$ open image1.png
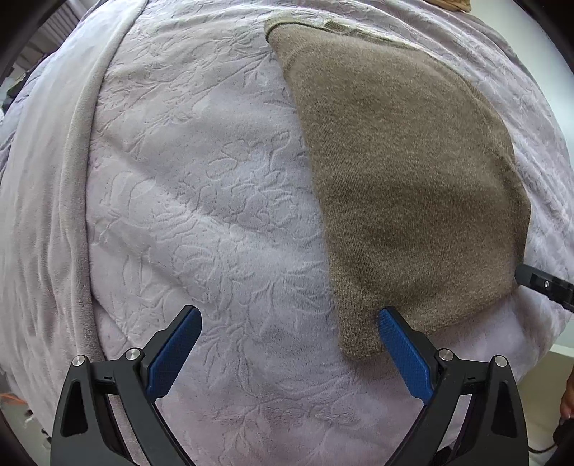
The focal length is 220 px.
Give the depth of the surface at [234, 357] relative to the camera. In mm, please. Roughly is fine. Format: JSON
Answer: {"answer_mm": 135}
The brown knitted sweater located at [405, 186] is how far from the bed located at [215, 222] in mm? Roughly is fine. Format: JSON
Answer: {"answer_mm": 128}
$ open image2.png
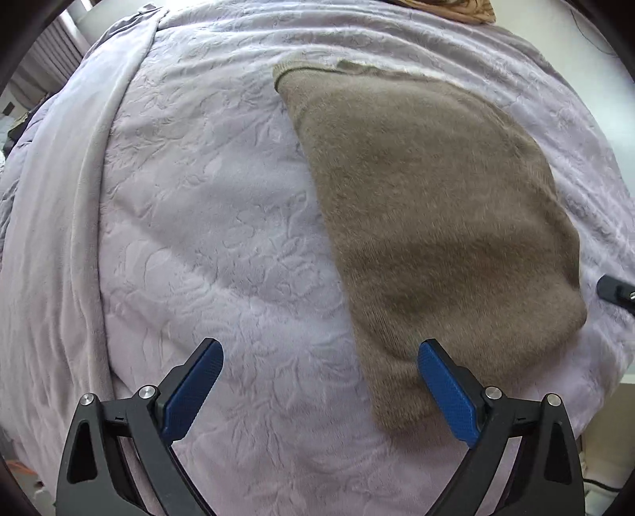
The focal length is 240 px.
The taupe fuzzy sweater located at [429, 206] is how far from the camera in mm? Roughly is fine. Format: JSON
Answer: {"answer_mm": 134}
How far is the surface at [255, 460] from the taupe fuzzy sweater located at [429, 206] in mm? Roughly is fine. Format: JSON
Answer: {"answer_mm": 200}
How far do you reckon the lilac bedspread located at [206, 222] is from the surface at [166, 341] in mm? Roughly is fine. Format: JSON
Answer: {"answer_mm": 96}
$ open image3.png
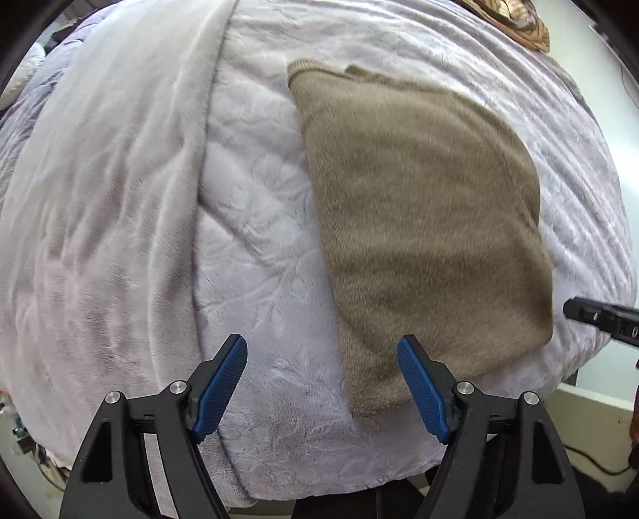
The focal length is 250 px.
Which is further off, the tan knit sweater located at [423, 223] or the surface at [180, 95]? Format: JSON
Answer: {"answer": "surface at [180, 95]"}
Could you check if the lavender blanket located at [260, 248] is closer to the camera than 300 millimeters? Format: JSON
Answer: {"answer": true}
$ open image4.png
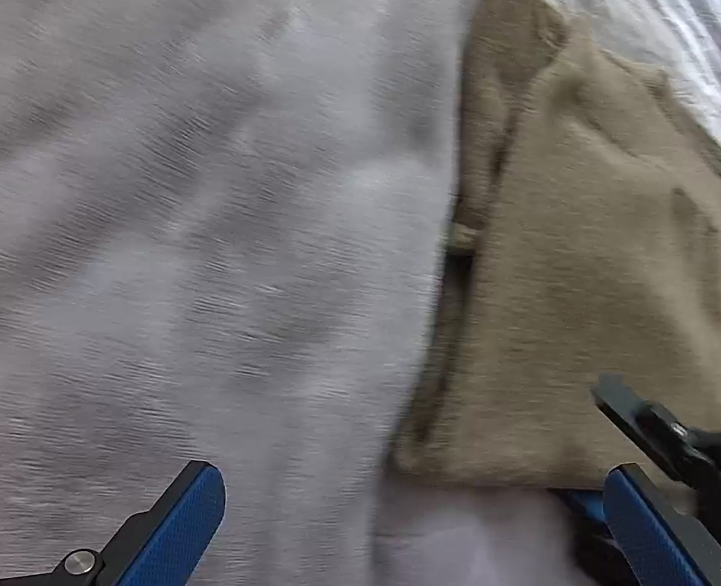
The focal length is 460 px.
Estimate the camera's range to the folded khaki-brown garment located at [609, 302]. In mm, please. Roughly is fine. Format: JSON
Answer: {"answer_mm": 192}
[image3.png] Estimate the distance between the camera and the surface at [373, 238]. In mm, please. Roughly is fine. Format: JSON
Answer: {"answer_mm": 137}
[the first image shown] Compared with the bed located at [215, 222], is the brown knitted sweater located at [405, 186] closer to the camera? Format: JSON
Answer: {"answer": true}
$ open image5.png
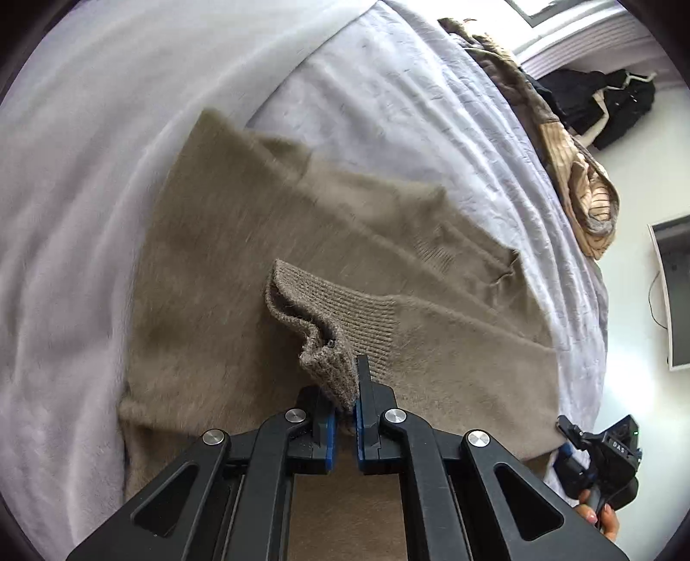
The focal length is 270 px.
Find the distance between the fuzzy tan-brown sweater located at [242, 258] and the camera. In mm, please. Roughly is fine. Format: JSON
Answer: {"answer_mm": 122}
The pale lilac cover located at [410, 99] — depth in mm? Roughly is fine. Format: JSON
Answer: {"answer_mm": 234}
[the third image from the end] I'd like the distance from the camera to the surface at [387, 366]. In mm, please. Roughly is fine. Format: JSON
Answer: {"answer_mm": 128}
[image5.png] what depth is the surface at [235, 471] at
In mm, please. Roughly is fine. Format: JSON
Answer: {"answer_mm": 59}
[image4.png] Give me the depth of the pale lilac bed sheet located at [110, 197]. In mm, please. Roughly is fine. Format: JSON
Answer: {"answer_mm": 114}
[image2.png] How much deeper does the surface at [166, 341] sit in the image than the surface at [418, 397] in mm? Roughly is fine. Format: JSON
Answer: {"answer_mm": 38}
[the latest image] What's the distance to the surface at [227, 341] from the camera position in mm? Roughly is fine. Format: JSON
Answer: {"answer_mm": 113}
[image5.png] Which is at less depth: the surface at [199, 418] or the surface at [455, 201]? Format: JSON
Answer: {"answer": "surface at [199, 418]"}
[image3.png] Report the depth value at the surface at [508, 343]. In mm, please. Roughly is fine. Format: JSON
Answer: {"answer_mm": 141}
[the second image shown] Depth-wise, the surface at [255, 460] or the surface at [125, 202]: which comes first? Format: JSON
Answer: {"answer": "surface at [255, 460]"}
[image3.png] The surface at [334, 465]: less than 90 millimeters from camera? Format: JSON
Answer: {"answer": false}
